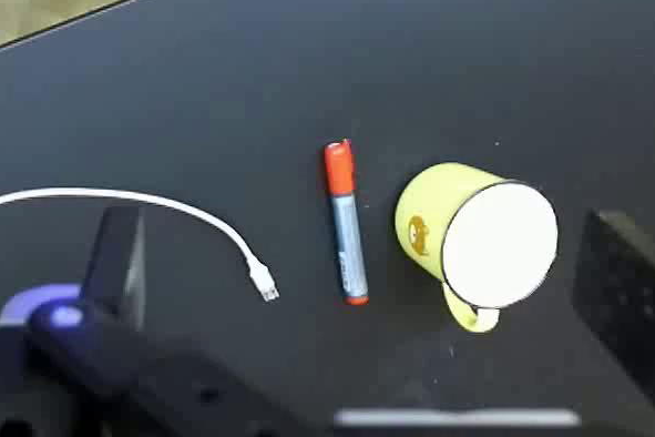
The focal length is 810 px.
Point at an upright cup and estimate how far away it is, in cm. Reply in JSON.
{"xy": [442, 202], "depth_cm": 58.9}
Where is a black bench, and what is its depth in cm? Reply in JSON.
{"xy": [210, 90], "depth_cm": 58.6}
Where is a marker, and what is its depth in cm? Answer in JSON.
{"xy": [348, 223], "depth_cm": 62.5}
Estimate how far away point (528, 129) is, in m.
0.664
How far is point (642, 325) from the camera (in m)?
0.137
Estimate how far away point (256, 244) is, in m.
0.623
